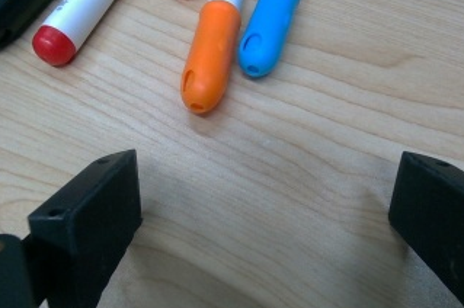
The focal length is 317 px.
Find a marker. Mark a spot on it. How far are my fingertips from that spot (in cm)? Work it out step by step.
Where the fingertips would meet: at (258, 173), depth ≈ 11.2 cm
Marker: at (213, 47), depth ≈ 11.5 cm
Ahead = object depth − fingertip depth = 11.5 − 11.2 = 0.3 cm
Right of the fingertips ≈ -1.6 cm
Down from the fingertips ≈ -4.6 cm
Straight-line distance = √(ahead² + right² + down²) = √(0.3² + (-1.6)² + (-4.6)²) = 4.9 cm
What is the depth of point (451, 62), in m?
0.132
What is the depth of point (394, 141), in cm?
11.5
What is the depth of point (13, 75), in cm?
13.1
